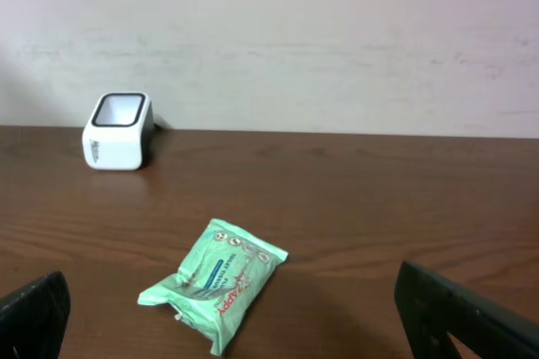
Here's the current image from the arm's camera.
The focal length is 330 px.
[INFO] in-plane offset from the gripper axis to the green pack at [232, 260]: right: 0.5 centimetres, down: 11.4 centimetres
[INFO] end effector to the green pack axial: 15.9 centimetres
